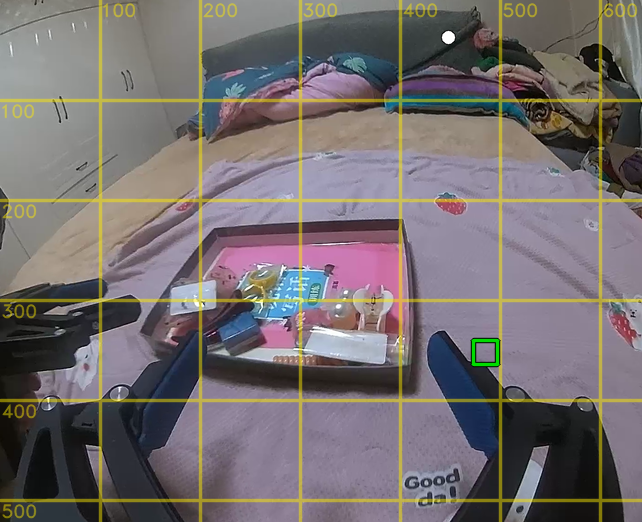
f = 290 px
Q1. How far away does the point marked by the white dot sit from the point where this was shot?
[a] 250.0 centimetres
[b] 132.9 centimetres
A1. b

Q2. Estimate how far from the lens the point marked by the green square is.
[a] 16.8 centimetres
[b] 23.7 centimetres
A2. b

